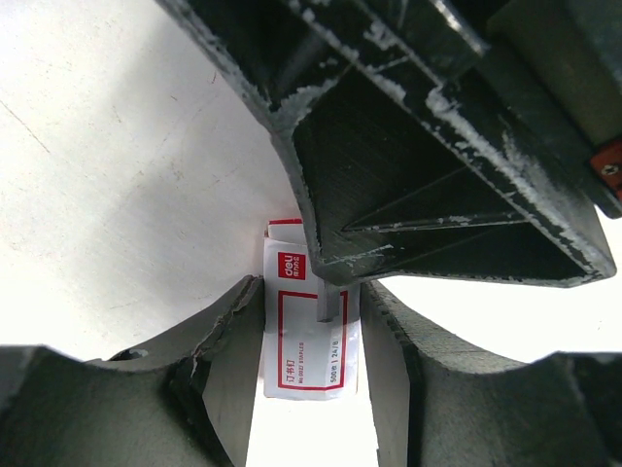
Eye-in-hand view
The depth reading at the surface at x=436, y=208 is 7.4 cm.
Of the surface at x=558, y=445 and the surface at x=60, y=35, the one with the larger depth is the surface at x=60, y=35.
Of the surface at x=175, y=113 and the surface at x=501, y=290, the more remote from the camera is the surface at x=501, y=290.
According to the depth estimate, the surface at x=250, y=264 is 14.9 cm from the camera.
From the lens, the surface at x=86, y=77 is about 12.5 cm away.
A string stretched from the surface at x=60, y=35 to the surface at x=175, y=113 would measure 4.1 cm.
